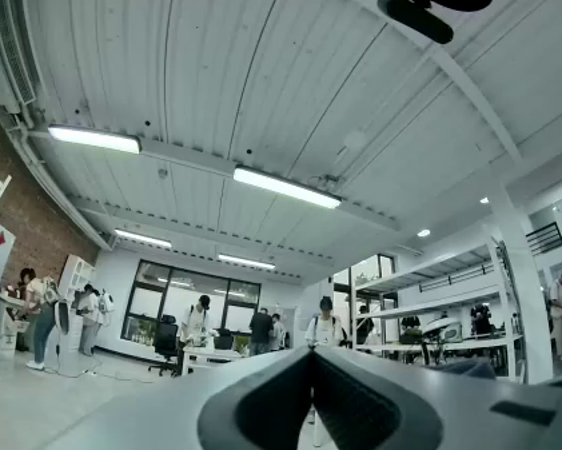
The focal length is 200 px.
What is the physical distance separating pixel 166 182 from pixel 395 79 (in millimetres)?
2954

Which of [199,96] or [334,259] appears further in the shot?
[334,259]

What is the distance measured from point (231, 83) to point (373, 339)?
3.29 meters

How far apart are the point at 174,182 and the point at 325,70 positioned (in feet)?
7.71

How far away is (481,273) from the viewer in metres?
4.93

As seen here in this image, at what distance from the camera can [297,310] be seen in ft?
16.51

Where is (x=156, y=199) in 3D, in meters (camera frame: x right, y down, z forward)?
(-2.045, -0.442, 3.133)

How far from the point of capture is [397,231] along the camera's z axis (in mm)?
2770

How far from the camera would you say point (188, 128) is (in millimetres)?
1963

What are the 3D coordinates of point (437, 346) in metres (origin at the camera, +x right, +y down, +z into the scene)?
(1.385, 1.083, 1.288)

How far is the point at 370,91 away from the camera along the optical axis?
55.33 inches

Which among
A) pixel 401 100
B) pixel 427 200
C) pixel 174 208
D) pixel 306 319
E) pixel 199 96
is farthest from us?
pixel 306 319

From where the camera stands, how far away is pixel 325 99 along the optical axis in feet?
5.09

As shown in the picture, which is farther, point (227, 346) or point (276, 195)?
point (227, 346)

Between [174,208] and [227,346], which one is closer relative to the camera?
[174,208]

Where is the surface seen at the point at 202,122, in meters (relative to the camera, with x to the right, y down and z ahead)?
(-0.792, -1.022, 1.885)

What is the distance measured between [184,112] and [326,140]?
140.7cm

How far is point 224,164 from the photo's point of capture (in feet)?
7.31

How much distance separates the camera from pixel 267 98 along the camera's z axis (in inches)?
63.83

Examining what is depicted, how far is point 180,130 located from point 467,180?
11.017 ft

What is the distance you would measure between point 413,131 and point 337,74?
2.940 ft

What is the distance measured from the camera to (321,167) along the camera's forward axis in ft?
7.29

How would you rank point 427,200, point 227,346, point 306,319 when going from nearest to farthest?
point 427,200 → point 227,346 → point 306,319
